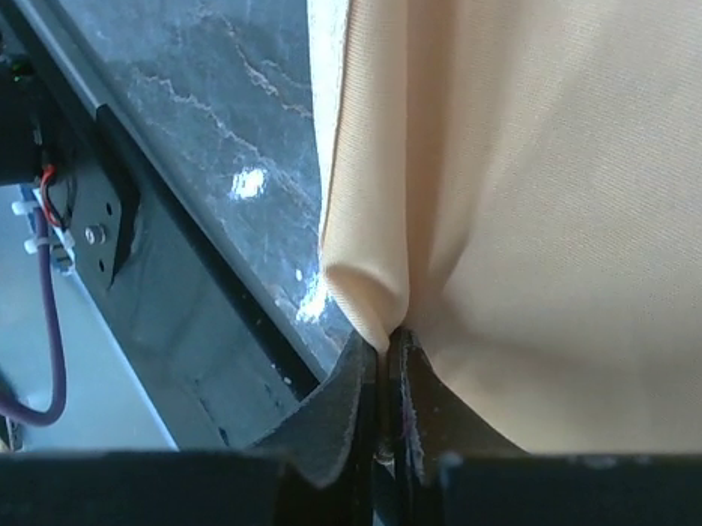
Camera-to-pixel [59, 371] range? 32.9 cm.
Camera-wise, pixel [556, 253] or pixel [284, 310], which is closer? Pixel [556, 253].
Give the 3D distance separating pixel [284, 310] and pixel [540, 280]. 10.4 cm.
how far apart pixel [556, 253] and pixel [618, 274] 1.4 cm.
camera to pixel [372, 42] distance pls 12.7 cm.
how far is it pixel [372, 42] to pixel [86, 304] 29.8 cm.
